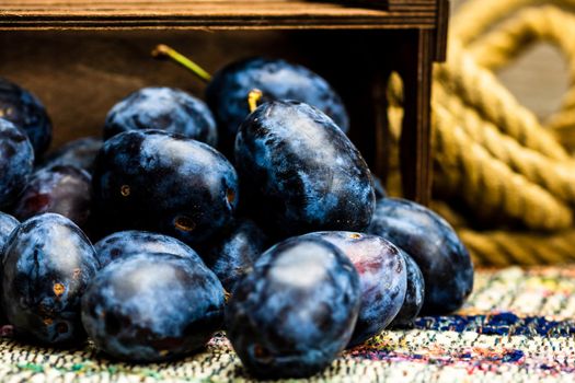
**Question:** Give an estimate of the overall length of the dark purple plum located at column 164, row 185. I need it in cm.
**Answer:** 4.6 centimeters

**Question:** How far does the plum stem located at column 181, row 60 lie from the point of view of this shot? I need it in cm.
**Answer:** 49.4 centimeters

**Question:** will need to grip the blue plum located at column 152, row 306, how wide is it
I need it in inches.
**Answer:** 1.2 inches

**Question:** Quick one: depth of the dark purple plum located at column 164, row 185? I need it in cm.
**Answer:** 40.1 centimeters

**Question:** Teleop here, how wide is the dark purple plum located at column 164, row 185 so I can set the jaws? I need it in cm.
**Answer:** 3.1 centimeters

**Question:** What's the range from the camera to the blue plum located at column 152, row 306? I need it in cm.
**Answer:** 35.4 centimeters

